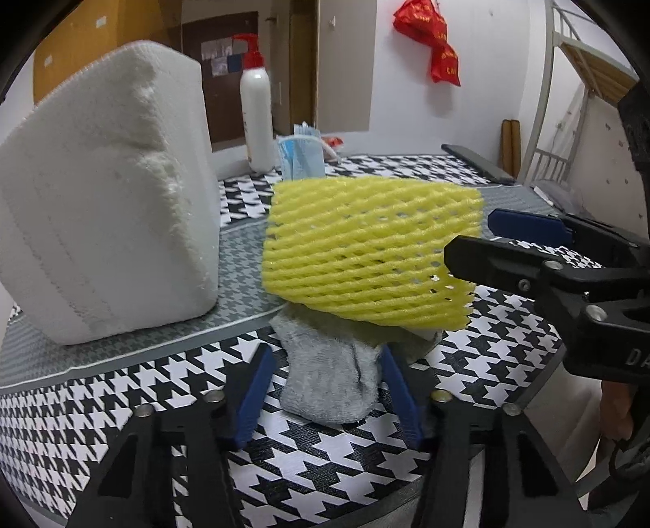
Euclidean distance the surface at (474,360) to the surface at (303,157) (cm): 18.1
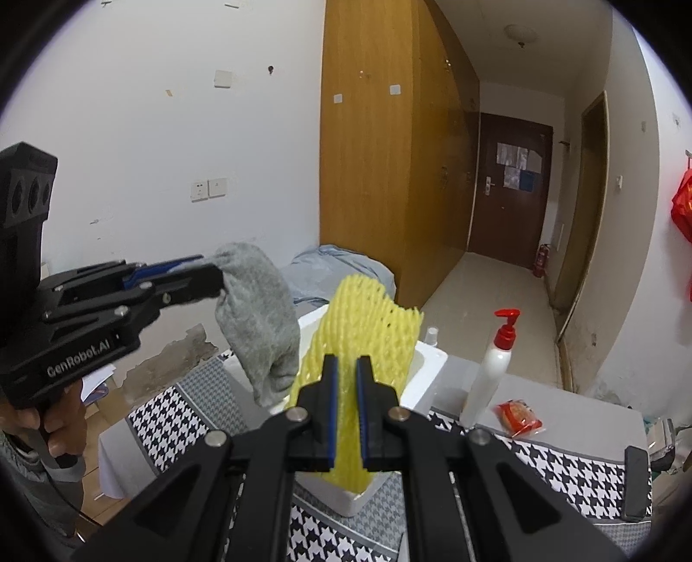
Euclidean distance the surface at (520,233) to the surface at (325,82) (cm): 310.7
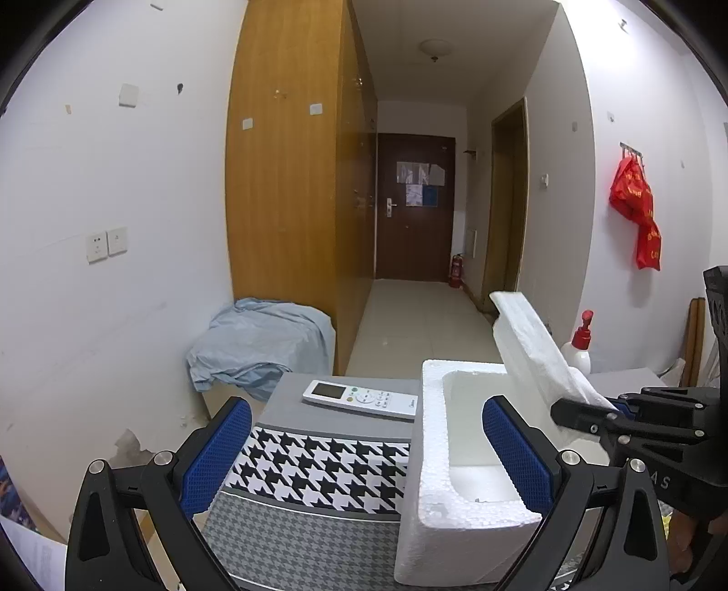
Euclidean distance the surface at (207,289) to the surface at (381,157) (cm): 305.9
